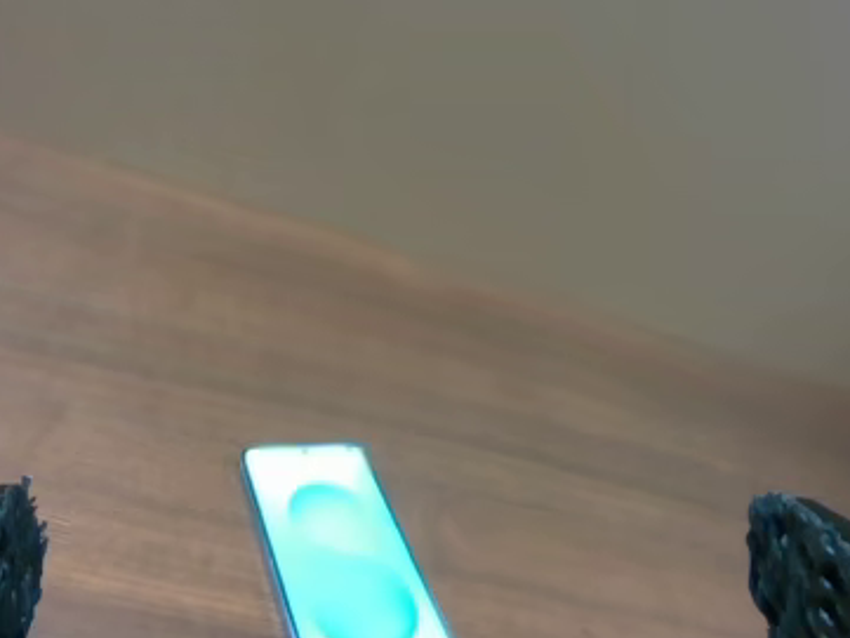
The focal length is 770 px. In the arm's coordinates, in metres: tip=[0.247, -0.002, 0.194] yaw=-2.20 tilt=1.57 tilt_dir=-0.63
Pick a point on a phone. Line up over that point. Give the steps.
Phone: at (347, 587)
Where the gripper would land: below the image
Error right in the image ≈ 0.046 m
Error up in the image ≈ 0.166 m
Image right, in the arm's axes = (cos(yaw), sin(yaw)) = (cos(-2.20), sin(-2.20)) = (-0.589, -0.808)
Image up, in the arm's axes = (-sin(yaw), cos(yaw)) = (0.808, -0.589)
Move = error right × image right + error up × image up = 0.046 × (-0.589, -0.808) + 0.166 × (0.808, -0.589) = (0.107, -0.135) m
Goal = tip + move = (0.247, -0.002) + (0.107, -0.135) = (0.354, -0.137) m
Distance to move = √(0.107² + (-0.135)²) = 0.172 m
Lined up before moving (within 0.02 m)? 0.172 ≥ 0.02, so no
